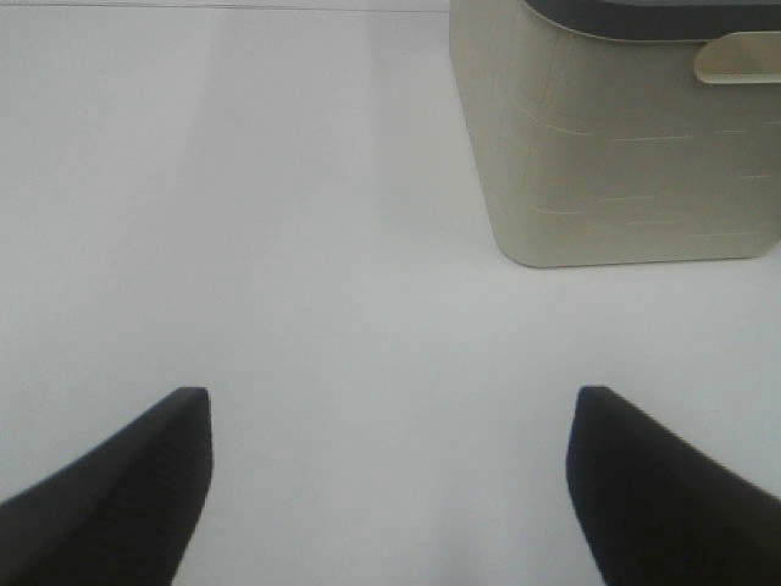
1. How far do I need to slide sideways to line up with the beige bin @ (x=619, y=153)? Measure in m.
right 0.142 m
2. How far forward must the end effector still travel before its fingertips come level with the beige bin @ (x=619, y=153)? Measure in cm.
around 26.4 cm
